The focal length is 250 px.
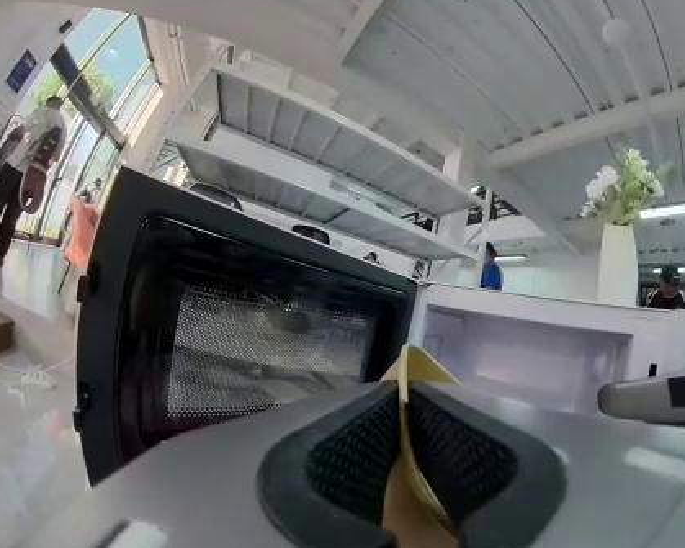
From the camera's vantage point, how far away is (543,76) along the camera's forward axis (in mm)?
1138

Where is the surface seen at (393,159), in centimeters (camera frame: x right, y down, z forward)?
(28.5, -69.9, 139.2)

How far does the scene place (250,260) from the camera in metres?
0.203

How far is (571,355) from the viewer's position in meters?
0.354

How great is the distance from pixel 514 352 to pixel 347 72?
2279mm

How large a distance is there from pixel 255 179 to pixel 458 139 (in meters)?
2.013

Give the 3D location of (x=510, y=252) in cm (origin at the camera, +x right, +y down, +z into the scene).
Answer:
(313.7, -39.6, 391.9)

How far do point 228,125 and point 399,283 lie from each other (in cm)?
177.3

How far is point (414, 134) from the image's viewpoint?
2.114m

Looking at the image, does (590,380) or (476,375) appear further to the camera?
(476,375)

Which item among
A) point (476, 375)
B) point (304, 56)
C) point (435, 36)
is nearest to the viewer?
point (476, 375)

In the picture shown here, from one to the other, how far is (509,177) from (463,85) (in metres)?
1.330

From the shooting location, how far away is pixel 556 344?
1.248ft

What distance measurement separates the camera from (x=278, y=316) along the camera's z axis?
23.1 cm

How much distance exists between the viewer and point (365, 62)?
1728 mm

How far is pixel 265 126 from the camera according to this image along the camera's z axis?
1441 millimetres

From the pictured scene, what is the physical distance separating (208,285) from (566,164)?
320.1 cm

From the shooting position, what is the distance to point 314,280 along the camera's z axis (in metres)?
0.243

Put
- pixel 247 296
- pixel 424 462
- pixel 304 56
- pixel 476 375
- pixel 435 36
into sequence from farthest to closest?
pixel 304 56, pixel 435 36, pixel 476 375, pixel 247 296, pixel 424 462

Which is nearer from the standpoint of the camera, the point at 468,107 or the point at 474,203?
the point at 474,203

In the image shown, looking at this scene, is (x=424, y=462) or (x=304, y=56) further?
(x=304, y=56)

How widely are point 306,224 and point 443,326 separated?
4.660 ft

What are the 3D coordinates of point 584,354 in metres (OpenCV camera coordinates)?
(0.474, 0.174, 0.334)
